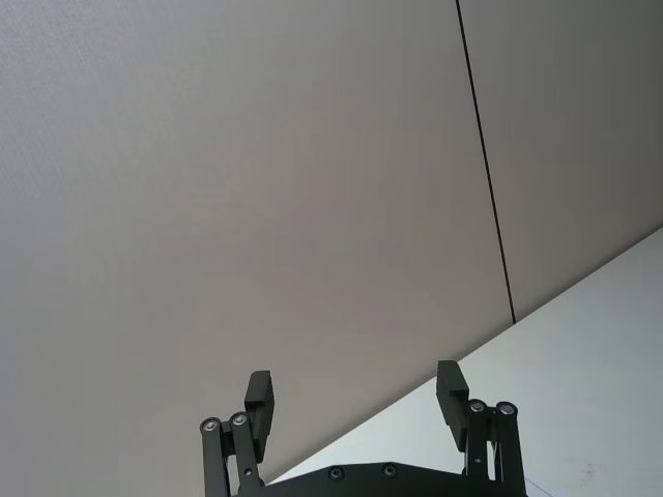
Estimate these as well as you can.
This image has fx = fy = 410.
Q1. What's the camera depth reading for pixel x=152, y=163?
A1. 30.6 centimetres

Q2. How far is pixel x=420, y=323 from me, looking through this camera?
A2. 44.0 centimetres

Q3. Do you think pixel x=532, y=250 or pixel x=75, y=229 is closer to the camera?
A3. pixel x=75, y=229

Q4. Camera-to-pixel x=429, y=172 range?
A4. 41.9 centimetres

Q5. Compute the depth of pixel x=471, y=72 in camera coordinates.
A5. 42.7 centimetres

Q6. Camera-to-pixel x=141, y=395 range?
A6. 32.5 centimetres

